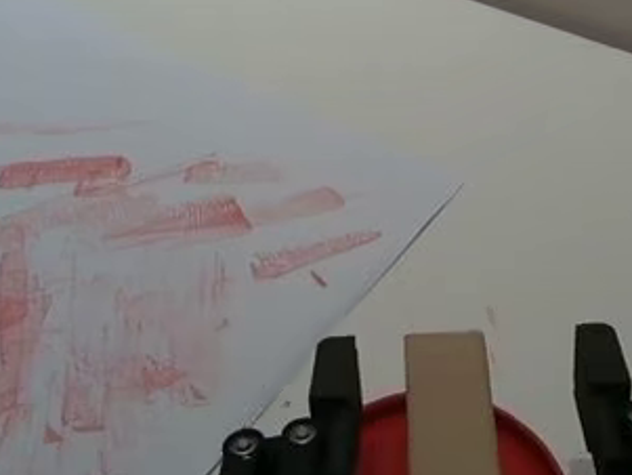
| range to the point at (538, 383) | 22.5 cm |
| range to the stamp near (452, 452) | 14.1 cm |
| range to the point at (57, 427) | 21.8 cm |
| range to the point at (271, 244) | 26.2 cm |
